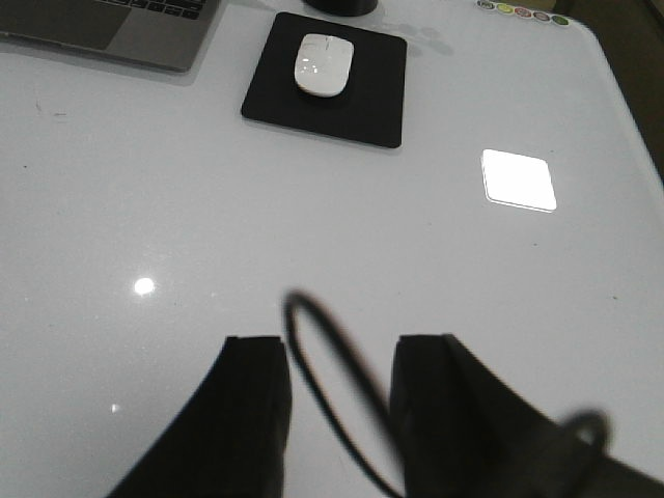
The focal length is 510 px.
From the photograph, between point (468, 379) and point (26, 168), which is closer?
point (468, 379)

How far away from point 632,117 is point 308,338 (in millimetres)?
499

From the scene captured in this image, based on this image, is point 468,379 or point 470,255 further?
point 470,255

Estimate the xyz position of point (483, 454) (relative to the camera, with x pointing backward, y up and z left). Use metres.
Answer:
(-0.076, -0.032, -0.023)

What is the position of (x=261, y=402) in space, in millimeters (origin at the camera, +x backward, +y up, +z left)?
(-87, -28, 11)

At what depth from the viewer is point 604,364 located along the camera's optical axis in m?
0.40

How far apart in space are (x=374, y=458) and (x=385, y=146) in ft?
0.97

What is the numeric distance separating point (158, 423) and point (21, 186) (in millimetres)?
229

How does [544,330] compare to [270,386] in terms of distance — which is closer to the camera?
[270,386]

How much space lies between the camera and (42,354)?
33.3 centimetres

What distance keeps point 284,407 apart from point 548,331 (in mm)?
358

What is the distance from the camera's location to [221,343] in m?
0.36

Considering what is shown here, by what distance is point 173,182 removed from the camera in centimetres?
44.0

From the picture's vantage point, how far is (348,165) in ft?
1.60

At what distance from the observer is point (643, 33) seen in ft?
3.83

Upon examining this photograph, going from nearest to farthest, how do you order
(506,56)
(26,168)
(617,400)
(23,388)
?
(23,388), (617,400), (26,168), (506,56)

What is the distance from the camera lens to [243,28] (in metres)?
0.60

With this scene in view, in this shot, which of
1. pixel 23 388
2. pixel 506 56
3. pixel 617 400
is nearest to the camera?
pixel 23 388

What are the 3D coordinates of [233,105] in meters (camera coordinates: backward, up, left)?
(-0.514, 0.132, 0.095)

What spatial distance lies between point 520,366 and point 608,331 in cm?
9.2

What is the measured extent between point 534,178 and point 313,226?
0.24 metres

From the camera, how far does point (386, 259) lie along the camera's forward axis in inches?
16.74

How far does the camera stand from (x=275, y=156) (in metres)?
0.48
